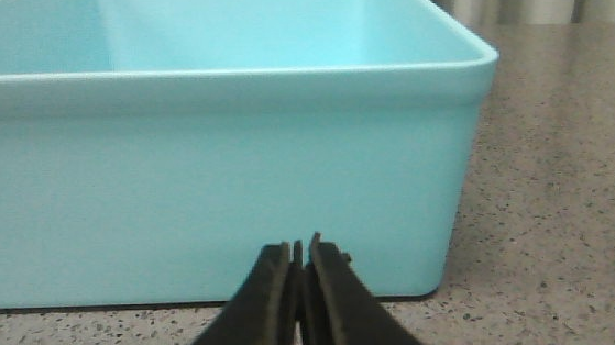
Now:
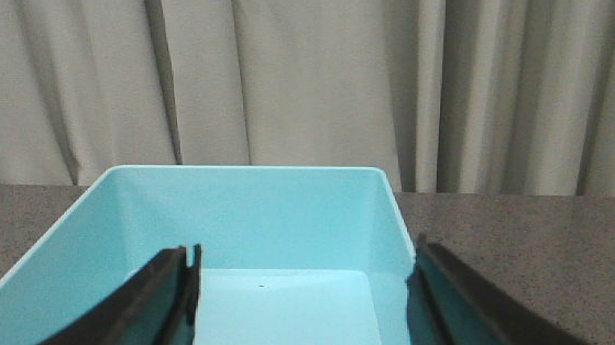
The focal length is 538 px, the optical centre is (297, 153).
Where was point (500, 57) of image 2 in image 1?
out of view
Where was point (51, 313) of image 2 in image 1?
[27, 75]
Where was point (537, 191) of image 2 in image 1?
[533, 19]
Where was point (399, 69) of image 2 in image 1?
out of view
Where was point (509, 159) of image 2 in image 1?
out of view
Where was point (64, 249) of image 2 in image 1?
[36, 19]
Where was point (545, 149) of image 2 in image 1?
out of view
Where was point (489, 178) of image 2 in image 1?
[483, 9]
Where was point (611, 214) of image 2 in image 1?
[608, 29]
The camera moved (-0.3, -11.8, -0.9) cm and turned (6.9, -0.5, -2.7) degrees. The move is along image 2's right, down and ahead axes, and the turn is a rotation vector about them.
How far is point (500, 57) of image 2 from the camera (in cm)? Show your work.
In image 1: out of view, so can't triangulate
Estimated depth: about 63.4 cm
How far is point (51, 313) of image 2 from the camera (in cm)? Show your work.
In image 1: (27, 75)
Lens distortion: small
Corrected for the turn = (27, 75) rotated by (-6.9, 0.5, 2.7) degrees = (38, 128)
Disparity in y = 128 - 313 = -185 px
Pixels from centre = 128 - 153 = -25 px
Depth = (focal length * move down - pixels from centre * move ahead) / disparity = (538 * (-11.8) - (-25) * (-0.9)) / (-185) = (-6348.4 - 22.5) / (-185) = -6370.9 / (-185) = 34.4 cm
